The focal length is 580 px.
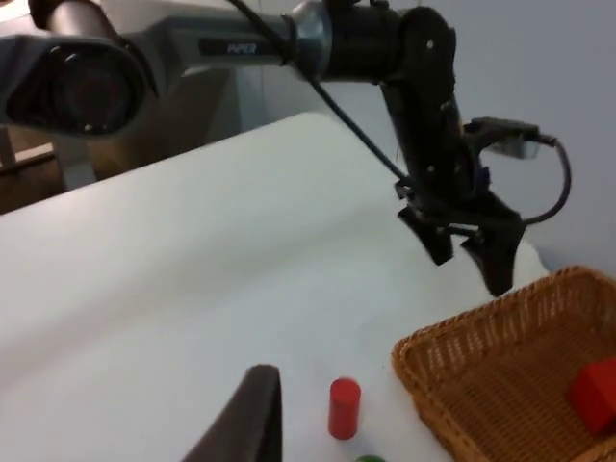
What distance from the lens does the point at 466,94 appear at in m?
0.81

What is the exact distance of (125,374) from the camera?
0.63 meters

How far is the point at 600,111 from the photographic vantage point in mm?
660

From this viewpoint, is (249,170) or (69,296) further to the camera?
(249,170)

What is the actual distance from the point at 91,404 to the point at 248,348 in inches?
6.73

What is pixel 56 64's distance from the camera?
0.34 m

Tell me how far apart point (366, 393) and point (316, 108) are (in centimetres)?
64.3

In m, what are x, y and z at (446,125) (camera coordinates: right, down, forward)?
(0.116, -0.102, 0.491)

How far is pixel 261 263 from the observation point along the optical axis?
77.5 cm

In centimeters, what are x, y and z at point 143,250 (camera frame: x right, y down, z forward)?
(-21.9, 0.4, 78.9)

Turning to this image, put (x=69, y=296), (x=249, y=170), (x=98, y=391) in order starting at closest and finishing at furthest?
(x=98, y=391)
(x=69, y=296)
(x=249, y=170)

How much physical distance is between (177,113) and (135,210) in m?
0.59

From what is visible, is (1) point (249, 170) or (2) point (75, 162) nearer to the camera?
(1) point (249, 170)

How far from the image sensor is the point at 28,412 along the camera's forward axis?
593 mm

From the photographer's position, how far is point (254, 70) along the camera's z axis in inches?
47.76

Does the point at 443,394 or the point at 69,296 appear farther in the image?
the point at 69,296

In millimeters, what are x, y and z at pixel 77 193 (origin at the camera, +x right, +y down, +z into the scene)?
(-344, -81, 886)

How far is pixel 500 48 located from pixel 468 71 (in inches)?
2.43

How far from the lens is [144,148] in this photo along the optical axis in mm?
1443

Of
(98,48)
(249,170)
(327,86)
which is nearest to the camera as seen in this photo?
(98,48)

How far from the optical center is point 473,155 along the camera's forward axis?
0.50 metres

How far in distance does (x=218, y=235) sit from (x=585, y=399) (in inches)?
19.33

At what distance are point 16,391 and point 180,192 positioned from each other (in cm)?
38.4
